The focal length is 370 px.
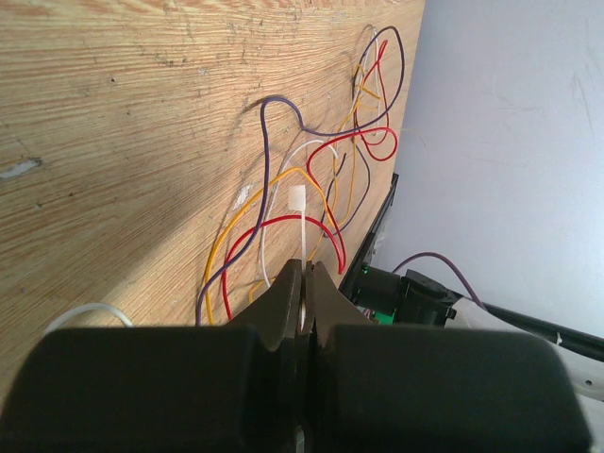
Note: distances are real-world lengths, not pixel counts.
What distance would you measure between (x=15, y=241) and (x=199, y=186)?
2.77 inches

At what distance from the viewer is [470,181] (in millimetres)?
724

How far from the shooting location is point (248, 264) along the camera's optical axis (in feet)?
0.690

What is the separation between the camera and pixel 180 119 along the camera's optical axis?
128 millimetres

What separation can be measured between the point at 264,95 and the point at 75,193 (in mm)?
106

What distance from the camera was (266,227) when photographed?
0.222m

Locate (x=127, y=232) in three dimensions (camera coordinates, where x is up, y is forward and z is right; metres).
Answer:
(-0.002, 0.119, -0.056)

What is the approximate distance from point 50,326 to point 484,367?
0.363 ft

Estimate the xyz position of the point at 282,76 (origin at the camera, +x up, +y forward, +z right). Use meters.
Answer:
(0.078, 0.190, -0.010)

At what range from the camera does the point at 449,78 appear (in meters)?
0.647

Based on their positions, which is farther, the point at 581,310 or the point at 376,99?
the point at 581,310

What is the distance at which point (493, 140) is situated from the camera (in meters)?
0.670

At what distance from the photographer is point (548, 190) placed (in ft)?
2.212

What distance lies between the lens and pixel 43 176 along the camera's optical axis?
89mm

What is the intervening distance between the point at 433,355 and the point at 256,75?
15.9cm

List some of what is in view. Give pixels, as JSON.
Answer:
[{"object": "zip tie", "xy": [302, 230]}]

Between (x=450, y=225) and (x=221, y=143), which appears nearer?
(x=221, y=143)
